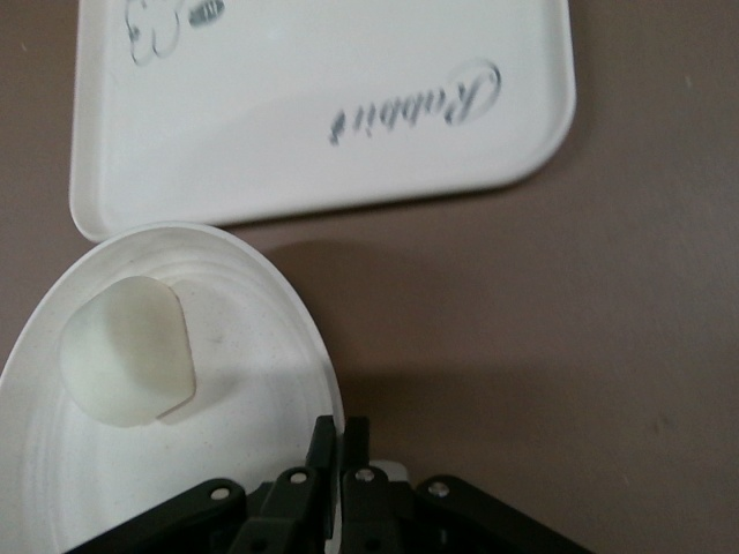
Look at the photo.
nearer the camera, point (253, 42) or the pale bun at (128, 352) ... The pale bun at (128, 352)
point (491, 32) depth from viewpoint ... 8.0 in
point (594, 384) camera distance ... 7.0 in
